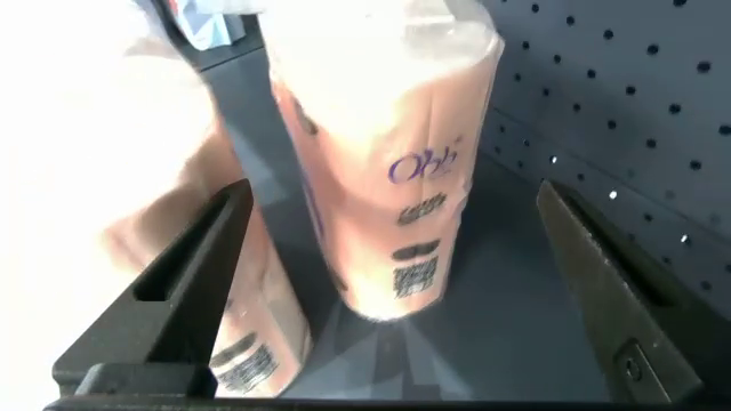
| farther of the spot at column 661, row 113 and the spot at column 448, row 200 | the spot at column 661, row 113 |
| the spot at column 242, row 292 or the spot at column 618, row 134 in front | the spot at column 242, row 292 |
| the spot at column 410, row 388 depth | 235 mm |
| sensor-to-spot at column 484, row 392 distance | 231 mm |
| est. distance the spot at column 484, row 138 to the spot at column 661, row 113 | 140 mm |
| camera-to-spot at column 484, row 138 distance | 341 mm |
